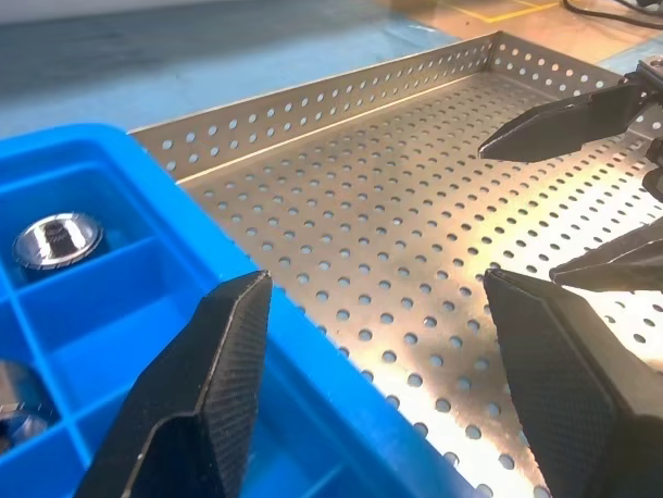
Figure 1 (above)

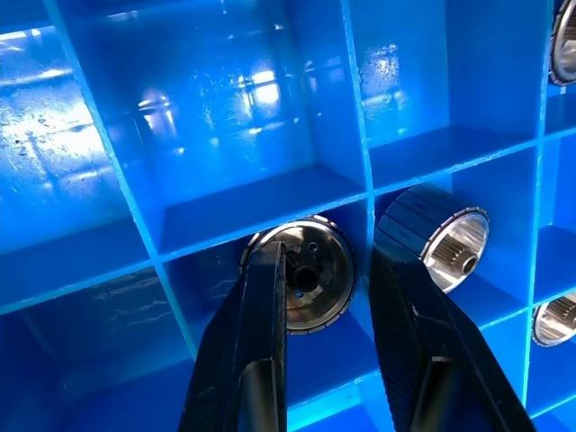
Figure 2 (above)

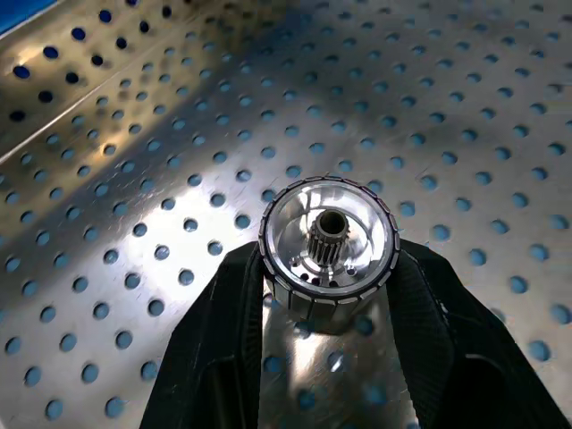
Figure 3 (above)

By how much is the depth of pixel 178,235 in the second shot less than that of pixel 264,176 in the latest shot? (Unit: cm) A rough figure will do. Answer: 7 centimetres
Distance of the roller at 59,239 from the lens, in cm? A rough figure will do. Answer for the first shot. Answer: 18 centimetres
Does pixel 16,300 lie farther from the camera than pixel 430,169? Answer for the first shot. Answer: no
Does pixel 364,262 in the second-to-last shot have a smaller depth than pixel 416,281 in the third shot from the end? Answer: yes
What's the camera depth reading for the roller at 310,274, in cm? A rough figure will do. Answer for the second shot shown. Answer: 10 centimetres
